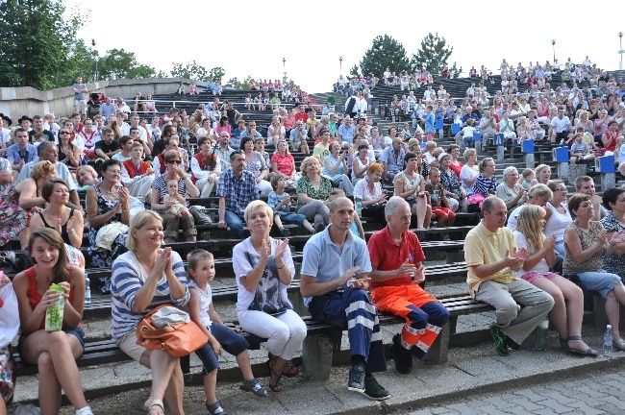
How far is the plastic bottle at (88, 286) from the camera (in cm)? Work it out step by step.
Opposite edges: (87, 273), (86, 304)
Physical size ≈ 23.8 cm
Apparent size = √((87 − 86)² + (304 − 273)²) = 31 px
Focal length ≈ 670 px
Depth = focal length × physical size ÷ apparent size = 670 × 23.8 ÷ 31 = 514.4 cm
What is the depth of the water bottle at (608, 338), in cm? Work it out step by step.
Opposite edges: (607, 324), (607, 355)
Physical size ≈ 28.2 cm
Apparent size = 355 − 324 = 31 px
Depth = focal length × physical size ÷ apparent size = 670 × 28.2 ÷ 31 = 609.5 cm
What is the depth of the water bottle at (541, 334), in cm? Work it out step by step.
Opposite edges: (545, 318), (541, 351)
Physical size ≈ 29.6 cm
Apparent size = √((545 − 541)² + (351 − 318)²) = 33 px
Depth = focal length × physical size ÷ apparent size = 670 × 29.6 ÷ 33 = 601.0 cm
